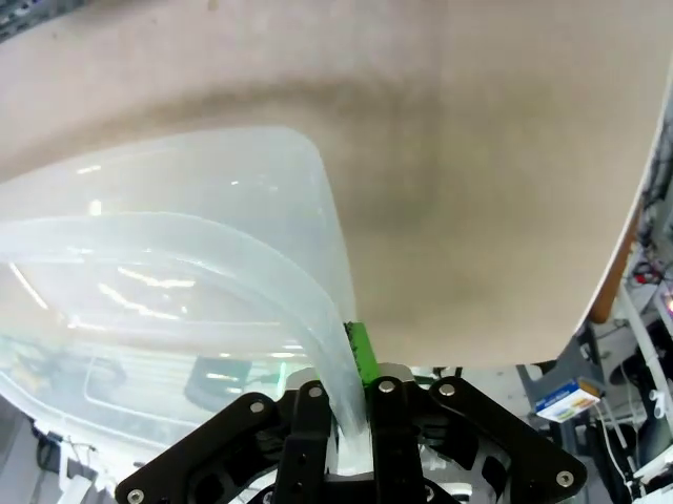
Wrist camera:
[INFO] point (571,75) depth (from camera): 14 cm
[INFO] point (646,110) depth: 14 cm
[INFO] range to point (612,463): 113 cm
